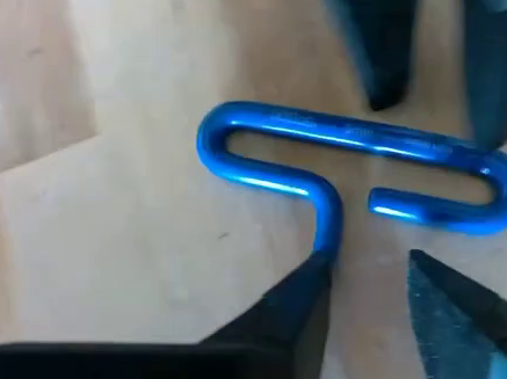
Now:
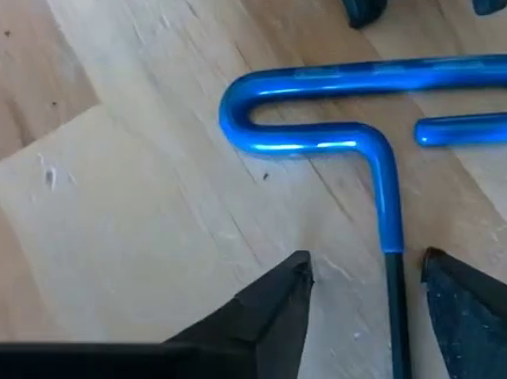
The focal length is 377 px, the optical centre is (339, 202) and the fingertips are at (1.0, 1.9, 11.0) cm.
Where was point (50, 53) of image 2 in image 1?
[71, 77]
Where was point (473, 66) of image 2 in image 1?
[442, 149]
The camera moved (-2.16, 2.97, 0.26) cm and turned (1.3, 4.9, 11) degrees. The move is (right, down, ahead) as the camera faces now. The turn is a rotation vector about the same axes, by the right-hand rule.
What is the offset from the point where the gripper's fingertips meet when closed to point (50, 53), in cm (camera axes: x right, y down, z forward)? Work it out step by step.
In image 1: (71, 77)
Lens distortion: small
Without the rotation = (71, 77) rotated by (-1.3, -4.9, -11) degrees = (1, 138)
Parallax in y = 138 − 53 = 85 px
Pixels from centre = 138 − 202 = -64 px
Depth = (focal length × move down − pixels from centre × move ahead) ÷ parallax = (377 × 2.97 − (-64) × 0.26) ÷ 85 = (1119.69 − (-16.64)) ÷ 85 = 1136.33 ÷ 85 = 13.4 cm
Right of the camera ≈ -10.4 cm
Down from the camera ≈ -5.4 cm
Offset = (right, down, depth) − fingertips = (-10.4, -5.4, 13.4) − (1.0, 1.9, 11.0) = (-11.4, -7.3, 2.4) cm
Would closing now pinch that exact spot? no
